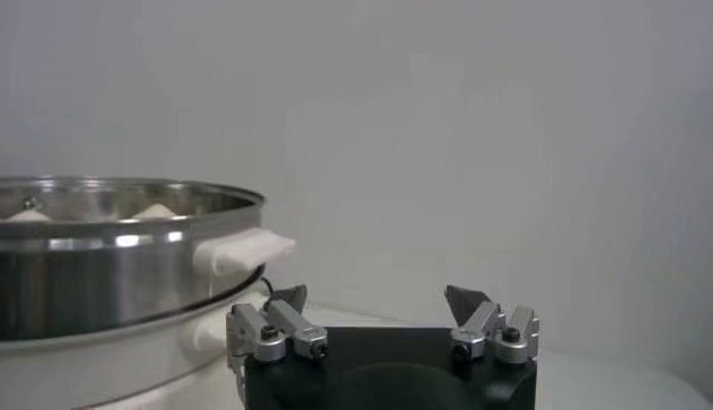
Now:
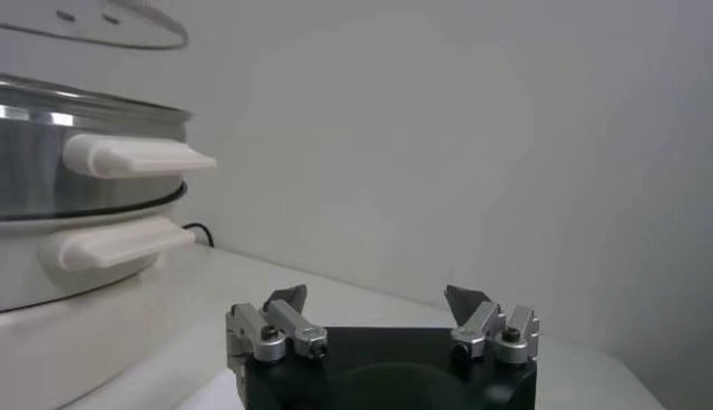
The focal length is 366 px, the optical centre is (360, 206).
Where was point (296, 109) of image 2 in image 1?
[337, 167]
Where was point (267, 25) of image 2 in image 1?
[305, 96]
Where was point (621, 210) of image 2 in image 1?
[654, 232]
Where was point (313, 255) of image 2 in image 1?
[365, 297]
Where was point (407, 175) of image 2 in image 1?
[445, 217]
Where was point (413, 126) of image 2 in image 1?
[446, 172]
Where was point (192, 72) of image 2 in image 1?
[241, 143]
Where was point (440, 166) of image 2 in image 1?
[475, 206]
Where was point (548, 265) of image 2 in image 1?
[590, 289]
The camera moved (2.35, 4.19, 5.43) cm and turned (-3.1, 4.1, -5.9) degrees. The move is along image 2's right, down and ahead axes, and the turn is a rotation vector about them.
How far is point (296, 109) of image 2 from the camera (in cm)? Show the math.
In image 1: (337, 167)
Lens distortion: small
Without the rotation = (337, 167) rotated by (3.1, -4.1, 5.9) degrees = (316, 143)
Shift in y = 143 − 109 = 34 px
Pixels from centre = 143 − 206 = -63 px
Depth = (focal length × move down − pixels from centre × move ahead) / shift = (366 × 4.19 − (-63) × 5.43) / 34 = (1533.54 − (-342.09)) / 34 = 1875.63 / 34 = 55.2 cm
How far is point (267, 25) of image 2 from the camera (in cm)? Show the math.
In image 1: (305, 96)
Lens distortion: small
Without the rotation = (305, 96) rotated by (3.1, -4.1, 5.9) degrees = (290, 66)
Shift in y = 66 − 25 = 41 px
Pixels from centre = 66 − 206 = -140 px
Depth = (focal length × move down − pixels from centre × move ahead) / shift = (366 × 4.19 − (-140) × 5.43) / 41 = (1533.54 − (-760.2)) / 41 = 2293.74 / 41 = 55.9 cm
